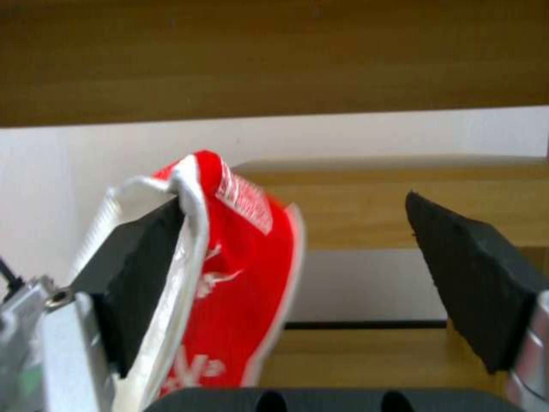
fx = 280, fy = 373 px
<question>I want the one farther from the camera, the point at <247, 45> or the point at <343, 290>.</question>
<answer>the point at <343, 290></answer>
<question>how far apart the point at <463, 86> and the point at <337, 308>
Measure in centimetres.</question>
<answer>58 cm</answer>
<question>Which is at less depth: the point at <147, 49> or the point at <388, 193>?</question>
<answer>the point at <388, 193></answer>
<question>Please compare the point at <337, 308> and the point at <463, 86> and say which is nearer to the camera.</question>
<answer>the point at <463, 86></answer>
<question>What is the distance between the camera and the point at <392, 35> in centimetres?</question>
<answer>56 cm</answer>
